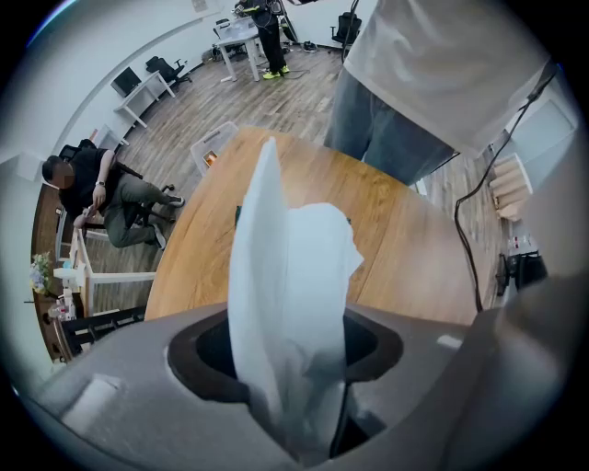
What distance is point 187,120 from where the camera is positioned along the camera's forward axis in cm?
144.3

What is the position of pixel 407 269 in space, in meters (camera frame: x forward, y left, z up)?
(0.259, -0.268, -0.081)

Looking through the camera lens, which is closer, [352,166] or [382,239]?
[382,239]

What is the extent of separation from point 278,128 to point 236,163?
4.299 ft

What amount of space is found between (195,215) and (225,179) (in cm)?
11.8

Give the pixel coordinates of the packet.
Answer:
[290,276]

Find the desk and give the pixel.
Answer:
(420, 263)

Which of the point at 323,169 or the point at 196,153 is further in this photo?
the point at 196,153

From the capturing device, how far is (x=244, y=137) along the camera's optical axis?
34.6cm

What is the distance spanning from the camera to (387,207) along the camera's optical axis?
28.8 centimetres

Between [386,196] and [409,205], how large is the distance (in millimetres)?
68

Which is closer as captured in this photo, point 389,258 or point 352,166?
point 389,258

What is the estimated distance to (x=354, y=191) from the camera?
299 millimetres

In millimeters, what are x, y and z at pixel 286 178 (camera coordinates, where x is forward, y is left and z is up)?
(314, 8, 131)

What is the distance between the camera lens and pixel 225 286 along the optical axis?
0.909ft

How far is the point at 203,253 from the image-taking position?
11.54 inches

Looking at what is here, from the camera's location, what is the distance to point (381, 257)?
268mm

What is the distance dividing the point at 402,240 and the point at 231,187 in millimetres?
427

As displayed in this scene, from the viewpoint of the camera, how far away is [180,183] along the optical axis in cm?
122.7
